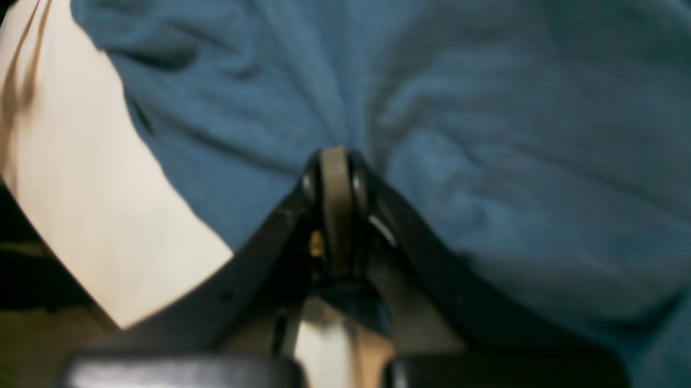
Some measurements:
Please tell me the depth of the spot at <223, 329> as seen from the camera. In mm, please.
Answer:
48
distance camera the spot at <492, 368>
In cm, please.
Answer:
3.8
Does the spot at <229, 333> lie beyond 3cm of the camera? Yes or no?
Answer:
Yes.
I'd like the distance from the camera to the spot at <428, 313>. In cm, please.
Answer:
5.8
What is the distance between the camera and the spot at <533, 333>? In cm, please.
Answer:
4.9
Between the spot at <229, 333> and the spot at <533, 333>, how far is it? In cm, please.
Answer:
5.0
